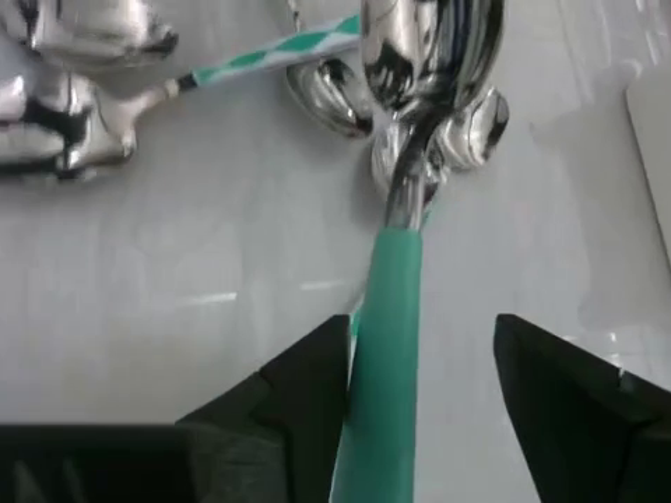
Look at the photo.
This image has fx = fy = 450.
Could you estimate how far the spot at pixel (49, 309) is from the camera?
16.0 centimeters
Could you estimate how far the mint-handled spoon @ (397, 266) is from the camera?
10.0 centimeters
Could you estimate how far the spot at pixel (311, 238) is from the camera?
20.2 centimeters
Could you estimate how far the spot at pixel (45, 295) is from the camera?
16.0 centimeters
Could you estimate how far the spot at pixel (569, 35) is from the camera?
31.2 centimeters
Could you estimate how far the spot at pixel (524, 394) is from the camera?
8.6 centimeters
